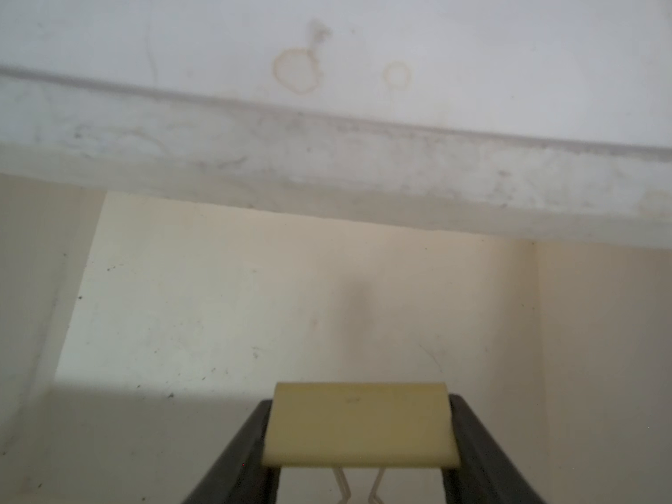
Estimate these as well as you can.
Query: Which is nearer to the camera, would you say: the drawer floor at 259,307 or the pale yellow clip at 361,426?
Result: the pale yellow clip
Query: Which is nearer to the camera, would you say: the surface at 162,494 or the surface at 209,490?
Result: the surface at 209,490
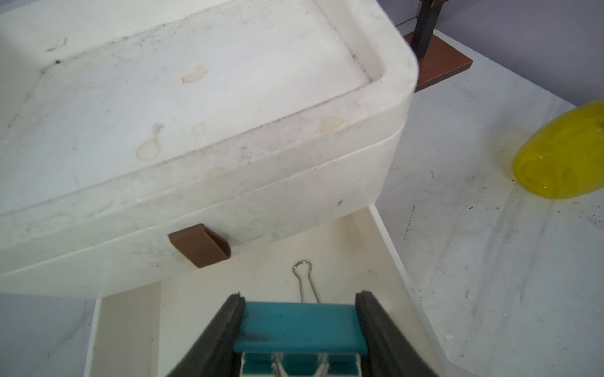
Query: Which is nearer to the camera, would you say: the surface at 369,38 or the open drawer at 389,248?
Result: the surface at 369,38
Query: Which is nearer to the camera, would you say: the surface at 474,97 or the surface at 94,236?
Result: the surface at 94,236
